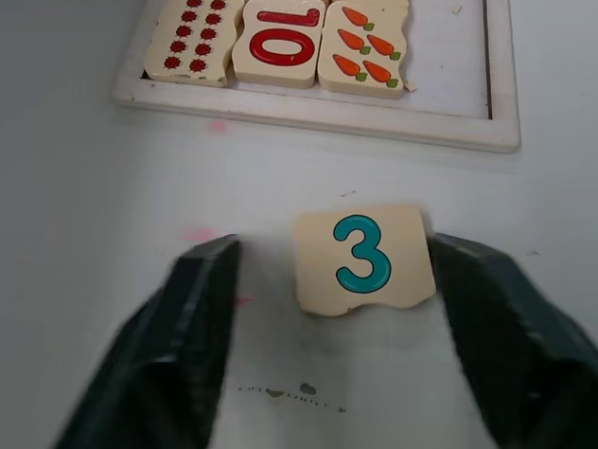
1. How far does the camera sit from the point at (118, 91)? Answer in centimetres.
Along the camera's viewing axis, the point at (118, 91) is 11.8 centimetres out.
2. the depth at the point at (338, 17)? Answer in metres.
The point at (338, 17) sits 0.124 metres from the camera.
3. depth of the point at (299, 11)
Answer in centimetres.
From the lens, the point at (299, 11) is about 12.4 centimetres away.
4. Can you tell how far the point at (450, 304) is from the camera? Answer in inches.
The camera is separated from the point at (450, 304) by 3.7 inches.
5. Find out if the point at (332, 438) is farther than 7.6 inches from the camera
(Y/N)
N
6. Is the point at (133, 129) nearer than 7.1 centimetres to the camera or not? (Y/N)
N
